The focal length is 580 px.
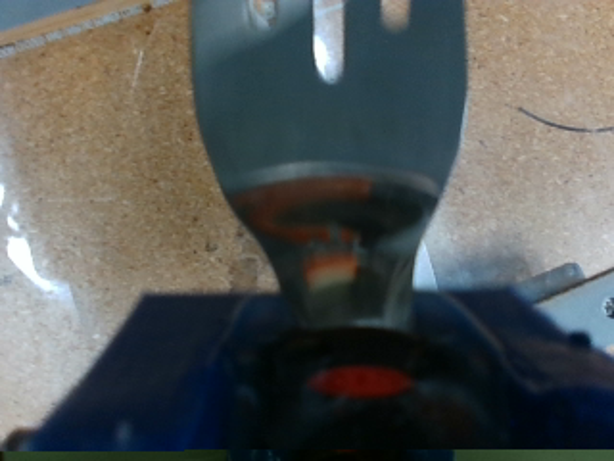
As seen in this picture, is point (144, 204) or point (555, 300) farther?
point (144, 204)

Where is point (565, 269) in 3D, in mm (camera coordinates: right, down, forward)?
(98, 16, 232)

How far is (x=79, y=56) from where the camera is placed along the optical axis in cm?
22.2

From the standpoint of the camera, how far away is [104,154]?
0.740 feet

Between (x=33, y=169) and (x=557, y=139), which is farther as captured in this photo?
(x=557, y=139)

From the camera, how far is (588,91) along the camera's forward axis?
0.26 meters

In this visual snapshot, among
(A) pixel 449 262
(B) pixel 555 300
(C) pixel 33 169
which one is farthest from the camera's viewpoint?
(A) pixel 449 262

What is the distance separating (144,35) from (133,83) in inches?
0.74

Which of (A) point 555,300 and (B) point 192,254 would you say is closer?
(A) point 555,300

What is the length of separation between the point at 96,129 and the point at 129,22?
4.3 cm

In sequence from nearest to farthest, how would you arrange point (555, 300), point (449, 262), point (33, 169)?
point (555, 300), point (33, 169), point (449, 262)

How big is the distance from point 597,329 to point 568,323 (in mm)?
10

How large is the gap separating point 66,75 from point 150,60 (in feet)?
0.10

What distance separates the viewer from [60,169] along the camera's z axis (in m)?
0.22

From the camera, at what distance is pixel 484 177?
250 millimetres

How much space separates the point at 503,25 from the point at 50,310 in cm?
21.5

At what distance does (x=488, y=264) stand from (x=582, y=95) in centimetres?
8.3

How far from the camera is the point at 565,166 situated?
255 millimetres

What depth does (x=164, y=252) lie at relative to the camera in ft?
0.76

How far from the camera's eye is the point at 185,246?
23.2 cm

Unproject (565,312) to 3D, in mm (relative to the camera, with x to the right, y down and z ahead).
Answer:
(82, 27, 195)

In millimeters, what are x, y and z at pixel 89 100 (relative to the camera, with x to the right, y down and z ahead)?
(-86, -49, 224)

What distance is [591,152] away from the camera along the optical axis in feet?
0.84
